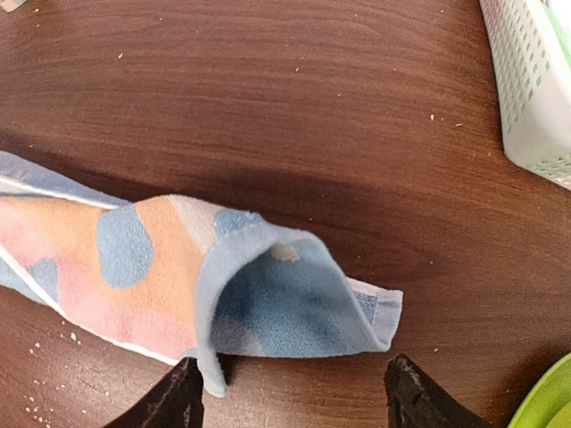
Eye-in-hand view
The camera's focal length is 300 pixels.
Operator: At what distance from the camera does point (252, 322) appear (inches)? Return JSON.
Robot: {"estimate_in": 5.8}
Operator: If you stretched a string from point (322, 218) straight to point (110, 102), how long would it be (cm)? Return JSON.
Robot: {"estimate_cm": 18.7}
